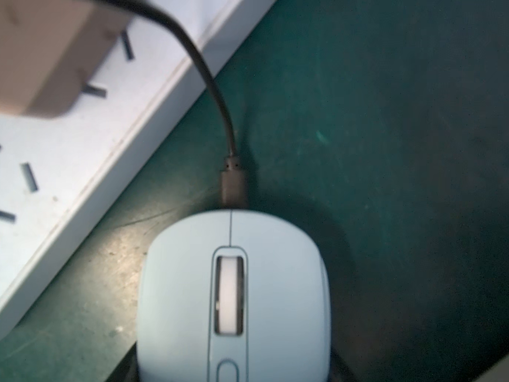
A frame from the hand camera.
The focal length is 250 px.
In the wrist camera image, what side-to-side and up-down translation aligns the tool tip with the blue mouse at (232, 327)? Answer in mm. Roughly is fine. -> Right 1 millimeter; up 30 millimeters.
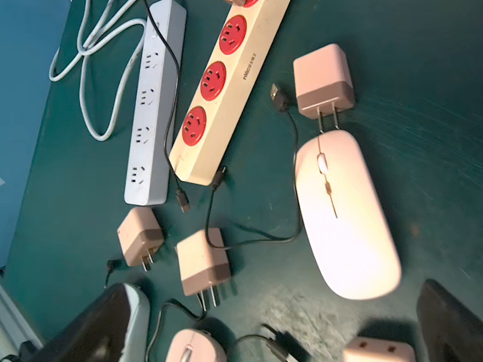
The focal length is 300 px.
In the wrist camera image, what side-to-side and up-down translation aligns the tool tip with the loose pink plug cube at (323, 80)? Answer in mm. Roughly is fine. -> Right 43 millimeters; up 22 millimeters.
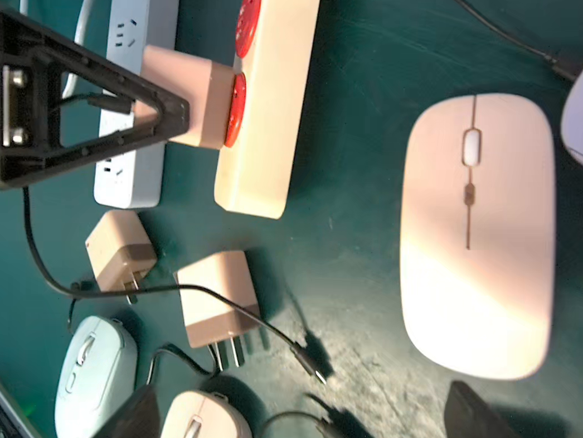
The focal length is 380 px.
In the wrist camera image, what side-to-side and up-down translation aligns the tool tip with the beige power strip at (297, 30)? Answer in mm. Roughly is fine. -> Right 1 millimeter; up 76 millimeters.
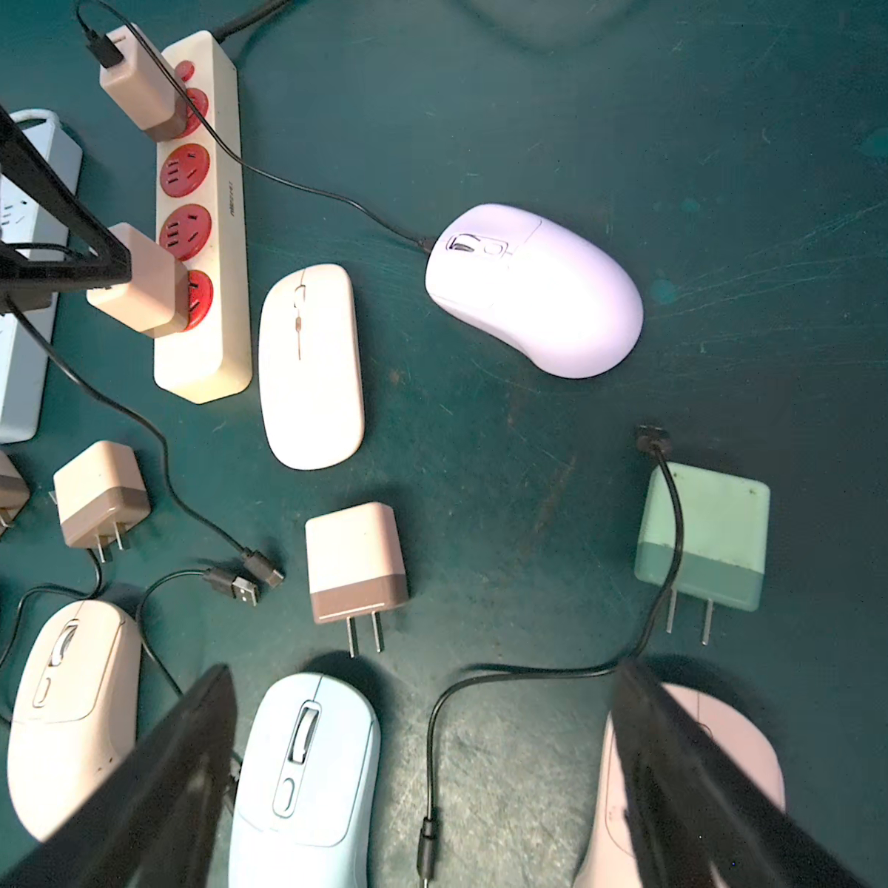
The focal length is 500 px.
In the wrist camera image, what side-to-side and up-down translation aligns the tool tip with the black lead at (317, 189)? Answer in mm. Roughly is fine. -> Left 65 millimeters; up 70 millimeters.
